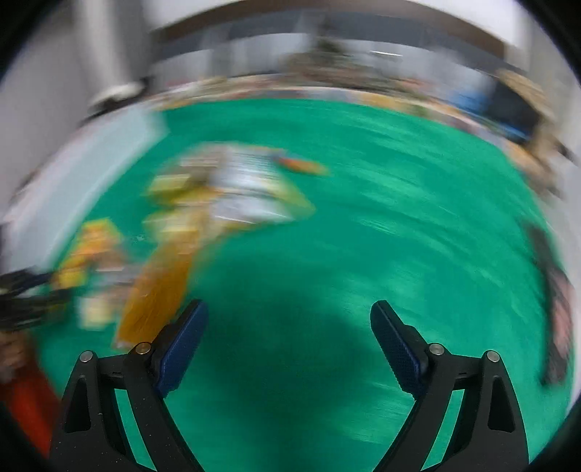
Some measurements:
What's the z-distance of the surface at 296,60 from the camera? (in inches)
32.8 inches
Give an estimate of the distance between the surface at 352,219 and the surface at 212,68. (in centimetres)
142.7 centimetres
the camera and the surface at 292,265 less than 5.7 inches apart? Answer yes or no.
no
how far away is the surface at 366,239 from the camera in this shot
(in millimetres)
213 millimetres
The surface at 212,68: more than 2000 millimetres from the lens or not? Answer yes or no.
no
